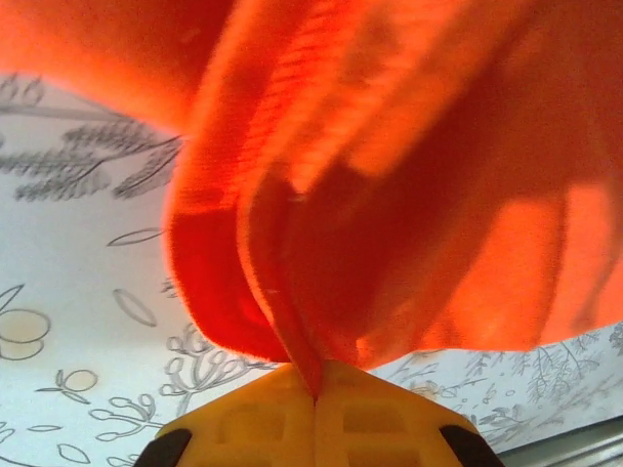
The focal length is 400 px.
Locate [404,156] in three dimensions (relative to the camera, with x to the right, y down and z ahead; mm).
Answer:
(22, -19, 96)

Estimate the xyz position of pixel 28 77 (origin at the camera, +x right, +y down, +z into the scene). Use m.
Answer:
(-0.045, -0.025, 0.063)

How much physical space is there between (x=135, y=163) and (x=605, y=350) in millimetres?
273

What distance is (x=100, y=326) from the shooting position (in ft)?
0.292

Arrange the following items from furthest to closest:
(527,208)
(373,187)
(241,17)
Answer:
(527,208) > (373,187) > (241,17)

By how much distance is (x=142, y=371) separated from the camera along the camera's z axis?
0.327 feet

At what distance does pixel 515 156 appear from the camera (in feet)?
0.356

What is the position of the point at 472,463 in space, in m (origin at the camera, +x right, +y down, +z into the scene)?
(0.022, 0.031, 0.054)

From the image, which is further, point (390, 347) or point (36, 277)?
point (390, 347)

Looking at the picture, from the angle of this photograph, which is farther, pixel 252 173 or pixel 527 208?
pixel 527 208

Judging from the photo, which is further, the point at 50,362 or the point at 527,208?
the point at 527,208

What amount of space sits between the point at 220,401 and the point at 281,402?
0.011 m

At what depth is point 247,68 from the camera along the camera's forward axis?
73 mm

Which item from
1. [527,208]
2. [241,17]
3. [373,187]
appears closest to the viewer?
[241,17]

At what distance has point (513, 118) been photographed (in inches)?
4.03

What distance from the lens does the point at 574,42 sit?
0.097 meters

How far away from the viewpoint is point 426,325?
0.131 m

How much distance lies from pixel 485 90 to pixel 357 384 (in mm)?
74

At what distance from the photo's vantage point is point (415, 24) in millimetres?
80

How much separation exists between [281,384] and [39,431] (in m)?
0.064

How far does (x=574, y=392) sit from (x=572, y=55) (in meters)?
0.228

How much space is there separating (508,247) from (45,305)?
0.123 m

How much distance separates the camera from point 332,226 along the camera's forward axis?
0.098 m
